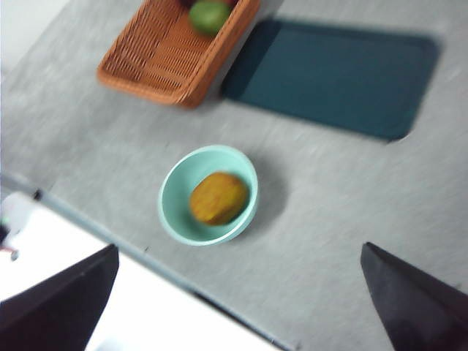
Q1. What depth would a depth sensor at the camera report for the bowl at (177, 191)?
1. 42.3 centimetres
2. 19.8 centimetres
A1. 1

Q2. Relative to my fingertips, how far to the side is the bowl at (177, 191)?
1. left 8.1 centimetres
2. right 8.1 centimetres
A2. 1

